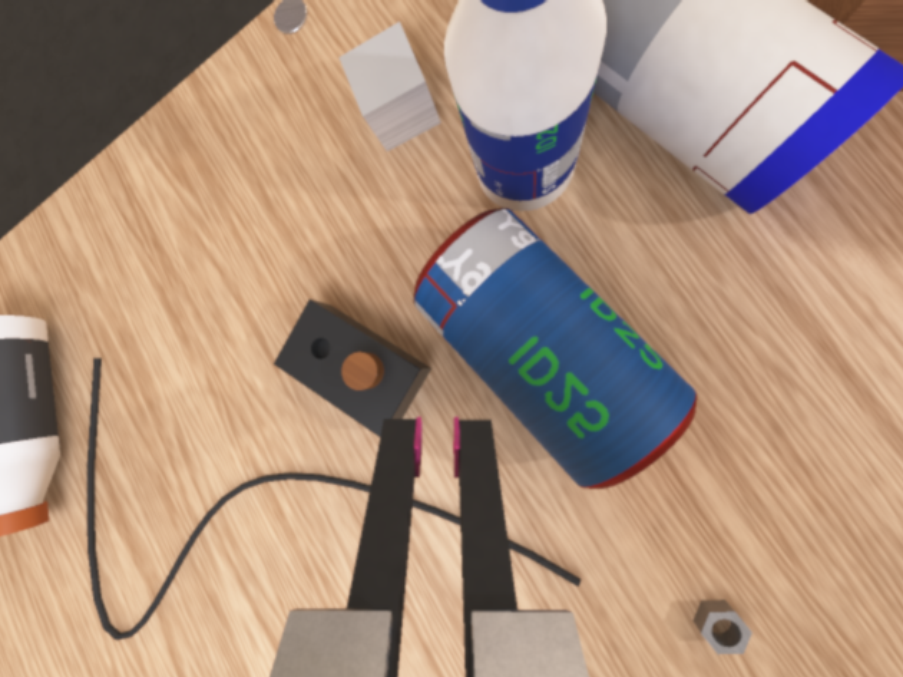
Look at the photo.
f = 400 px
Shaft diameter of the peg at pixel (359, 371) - 20 millimeters
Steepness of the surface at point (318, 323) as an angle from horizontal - 0 deg
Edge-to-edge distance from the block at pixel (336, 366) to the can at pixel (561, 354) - 22 millimeters
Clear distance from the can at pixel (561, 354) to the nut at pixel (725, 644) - 86 millimeters
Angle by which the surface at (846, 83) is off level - 3 deg
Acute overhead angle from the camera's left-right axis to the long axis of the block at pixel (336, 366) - 31 deg
